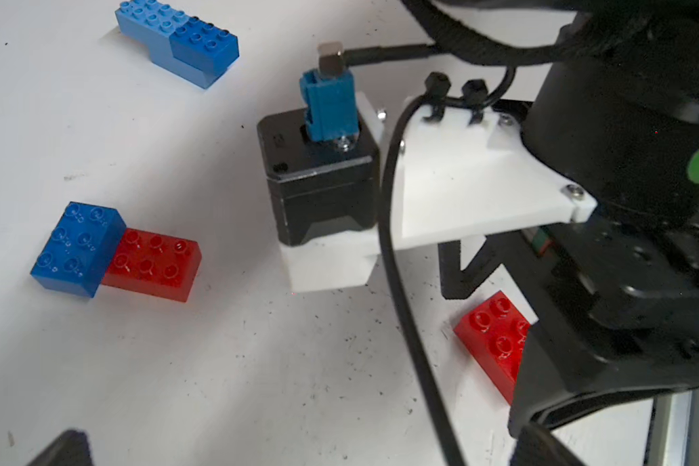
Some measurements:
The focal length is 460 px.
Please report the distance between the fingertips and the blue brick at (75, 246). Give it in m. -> 0.220
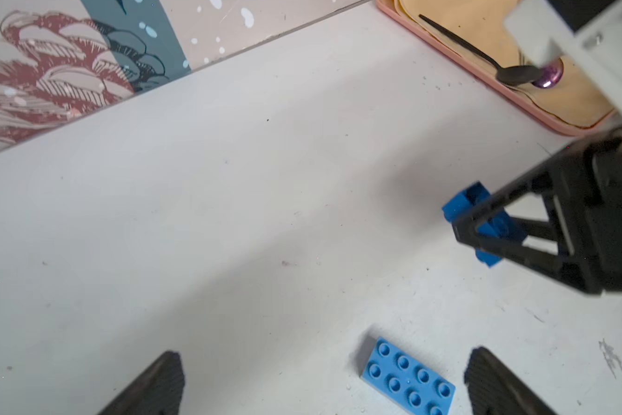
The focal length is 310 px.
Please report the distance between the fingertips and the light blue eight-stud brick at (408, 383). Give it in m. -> 0.174
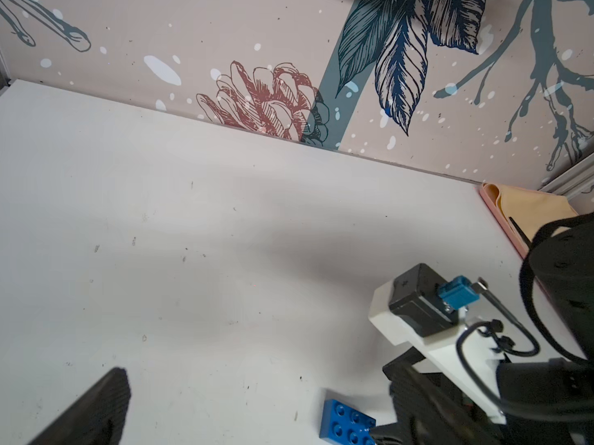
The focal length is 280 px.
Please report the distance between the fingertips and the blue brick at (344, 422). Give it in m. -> 0.228
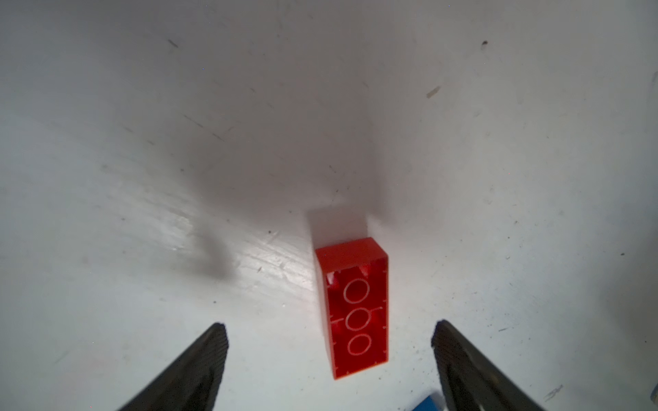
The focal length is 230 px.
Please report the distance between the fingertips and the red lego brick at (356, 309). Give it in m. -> 0.023
